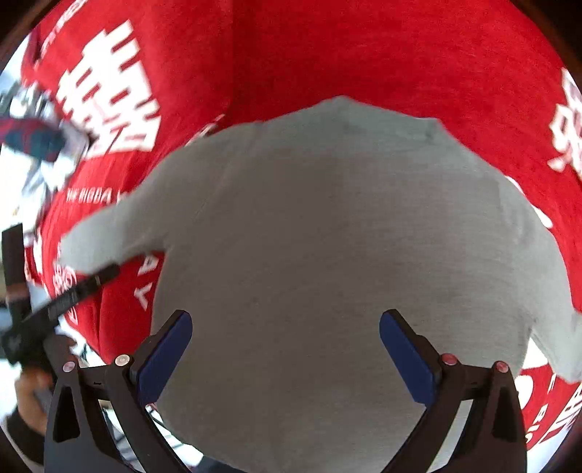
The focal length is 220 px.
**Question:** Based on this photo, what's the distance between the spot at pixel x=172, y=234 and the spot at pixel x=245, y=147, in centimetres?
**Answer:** ~13.3 cm

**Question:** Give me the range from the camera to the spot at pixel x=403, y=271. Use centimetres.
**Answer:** ~18.0 cm

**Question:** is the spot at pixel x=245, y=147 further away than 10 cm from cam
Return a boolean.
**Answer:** True

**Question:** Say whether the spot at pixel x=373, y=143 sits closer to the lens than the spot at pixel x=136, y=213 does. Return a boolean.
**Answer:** True

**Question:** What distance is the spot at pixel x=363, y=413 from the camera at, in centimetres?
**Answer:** ~14.3 cm

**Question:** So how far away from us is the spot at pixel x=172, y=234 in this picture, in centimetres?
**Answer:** ~23.1 cm

